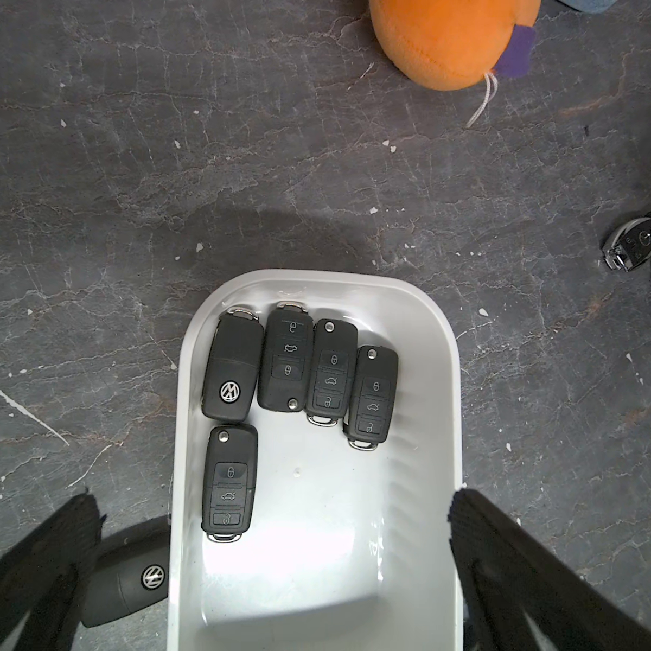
How much left-right adjustment before the fingers are lined up with the black car key located at [230, 471] in millimetres?
=> 28 millimetres to the left to line up with the black car key located at [230, 471].
Would the hand remain short of the black car key located at [230, 471] following a 160 millimetres forward move along its axis? (Y/N)
=> N
